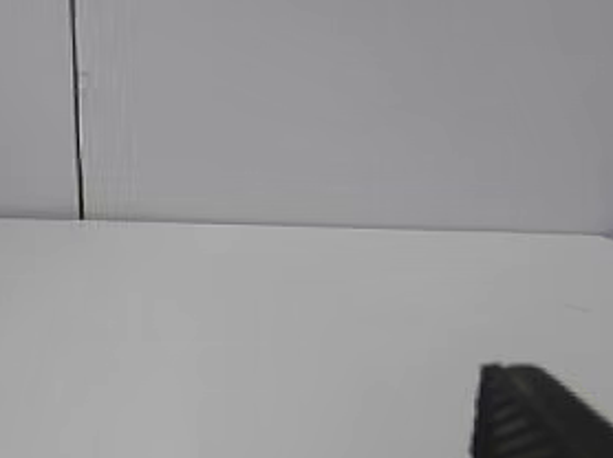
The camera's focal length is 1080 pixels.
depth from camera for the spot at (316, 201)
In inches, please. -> Depth: 30.3 inches.
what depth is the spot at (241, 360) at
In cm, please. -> I'd say 63.9 centimeters.
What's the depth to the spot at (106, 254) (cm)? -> Maybe 72.2 centimeters.
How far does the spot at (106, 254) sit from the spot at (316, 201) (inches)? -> The distance is about 6.0 inches.
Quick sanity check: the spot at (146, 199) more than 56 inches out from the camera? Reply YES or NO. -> NO
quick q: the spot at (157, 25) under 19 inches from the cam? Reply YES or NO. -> NO
